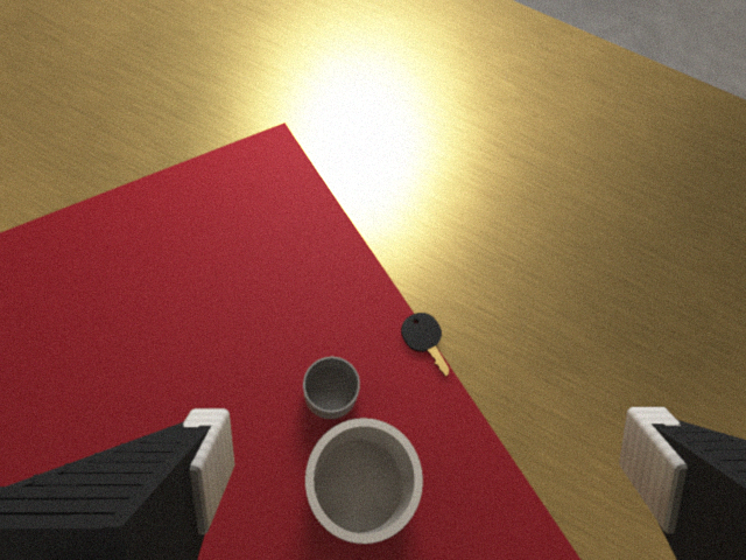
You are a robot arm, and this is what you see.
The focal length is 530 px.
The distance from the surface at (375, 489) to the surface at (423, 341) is 10 cm.
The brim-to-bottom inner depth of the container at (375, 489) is 4 cm.
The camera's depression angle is 64 degrees.
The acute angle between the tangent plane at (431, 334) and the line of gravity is 90 degrees.
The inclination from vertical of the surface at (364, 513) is 90 degrees.
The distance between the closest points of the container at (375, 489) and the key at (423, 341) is 6 cm.
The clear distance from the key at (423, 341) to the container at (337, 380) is 4 cm.
